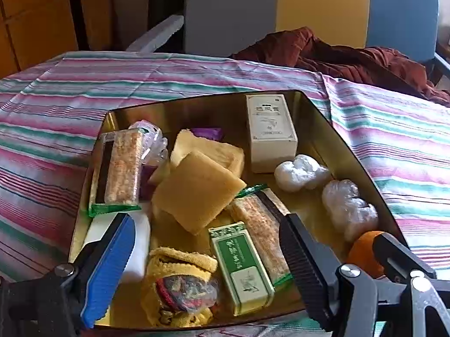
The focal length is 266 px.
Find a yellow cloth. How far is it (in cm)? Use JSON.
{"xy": [178, 289], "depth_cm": 15.7}
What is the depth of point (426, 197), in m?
0.259
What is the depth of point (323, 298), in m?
0.068
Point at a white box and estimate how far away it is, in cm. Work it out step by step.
Position in the image: (271, 127)
Endpoints: (248, 134), (295, 131)
Span in the image = sqrt((295 - 248)**2 + (134 - 131)**2) = 47 px
Actual span ~ 5.3 cm
Distance from the camera = focal length * actual span / span in the image = 266 * 5.3 / 47 = 30.0 cm
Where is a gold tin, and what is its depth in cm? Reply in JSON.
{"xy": [212, 99], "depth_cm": 35.7}
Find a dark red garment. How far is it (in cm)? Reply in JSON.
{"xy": [342, 61], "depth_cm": 60.7}
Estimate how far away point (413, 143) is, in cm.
34.6
